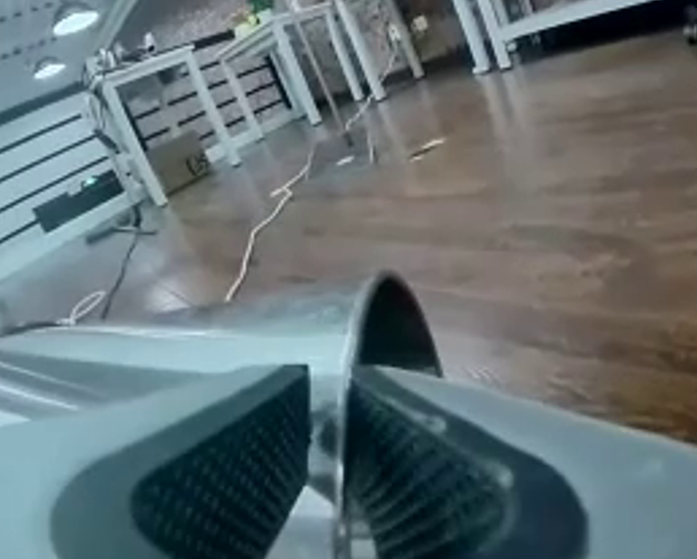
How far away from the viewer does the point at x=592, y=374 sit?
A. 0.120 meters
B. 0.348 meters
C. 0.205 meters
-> B.
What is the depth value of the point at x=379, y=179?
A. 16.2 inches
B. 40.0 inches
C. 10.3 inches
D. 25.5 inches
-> B.
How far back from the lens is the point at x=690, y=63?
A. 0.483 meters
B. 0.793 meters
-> B.
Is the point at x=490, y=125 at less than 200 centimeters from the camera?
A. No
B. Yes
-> B.
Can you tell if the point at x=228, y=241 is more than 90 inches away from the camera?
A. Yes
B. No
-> B.
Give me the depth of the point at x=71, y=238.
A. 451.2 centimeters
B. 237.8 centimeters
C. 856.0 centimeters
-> B.
